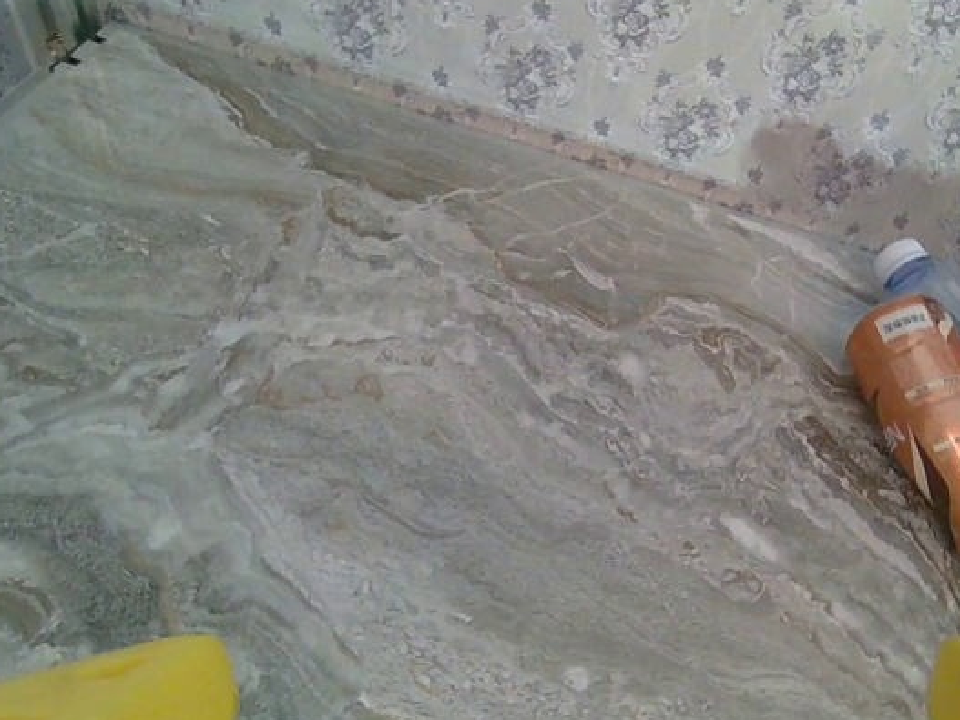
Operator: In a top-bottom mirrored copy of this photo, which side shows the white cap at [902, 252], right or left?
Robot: Right.
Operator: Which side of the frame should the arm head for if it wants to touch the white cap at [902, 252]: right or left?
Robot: Right.
